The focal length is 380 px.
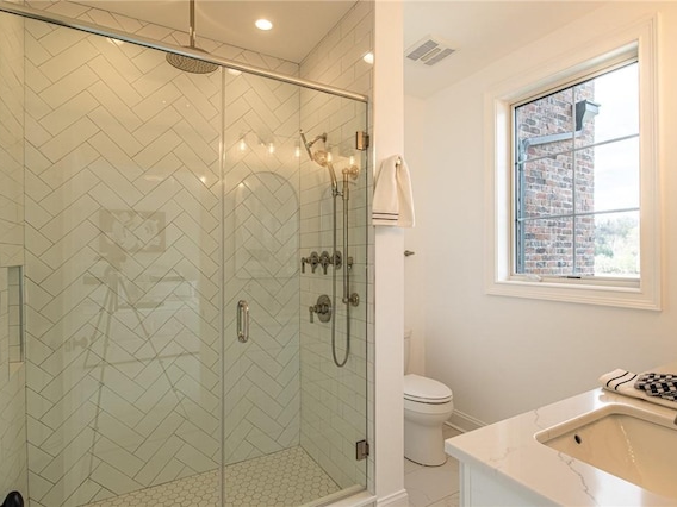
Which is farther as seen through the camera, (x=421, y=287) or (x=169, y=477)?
(x=421, y=287)

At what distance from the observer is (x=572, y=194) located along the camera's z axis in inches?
89.3

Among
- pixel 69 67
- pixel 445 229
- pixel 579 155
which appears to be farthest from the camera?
pixel 445 229

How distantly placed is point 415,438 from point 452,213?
5.24 feet

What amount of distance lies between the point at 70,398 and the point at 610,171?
3.04m

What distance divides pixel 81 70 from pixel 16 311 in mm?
1163

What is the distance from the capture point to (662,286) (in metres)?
1.75

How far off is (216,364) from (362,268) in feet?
3.18

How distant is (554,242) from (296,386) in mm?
1843

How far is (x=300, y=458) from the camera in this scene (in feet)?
7.17

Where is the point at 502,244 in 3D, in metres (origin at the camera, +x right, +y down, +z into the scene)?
(1.12, -0.06, 2.58)

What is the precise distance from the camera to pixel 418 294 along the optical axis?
121 inches

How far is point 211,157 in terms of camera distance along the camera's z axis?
2.07 m

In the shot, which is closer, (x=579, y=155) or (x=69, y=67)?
(x=69, y=67)

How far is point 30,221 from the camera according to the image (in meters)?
1.77

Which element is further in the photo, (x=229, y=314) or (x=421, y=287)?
(x=421, y=287)

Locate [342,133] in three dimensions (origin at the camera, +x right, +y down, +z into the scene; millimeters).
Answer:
(24, -642, 2037)

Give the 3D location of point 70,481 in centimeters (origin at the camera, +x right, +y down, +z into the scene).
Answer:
(-130, 111, 188)

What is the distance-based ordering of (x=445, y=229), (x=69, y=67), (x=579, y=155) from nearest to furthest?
(x=69, y=67) < (x=579, y=155) < (x=445, y=229)

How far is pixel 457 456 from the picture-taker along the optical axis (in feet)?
2.66

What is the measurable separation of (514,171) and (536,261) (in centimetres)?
63

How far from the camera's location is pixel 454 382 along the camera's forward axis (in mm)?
2815

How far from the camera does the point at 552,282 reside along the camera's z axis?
7.59 feet
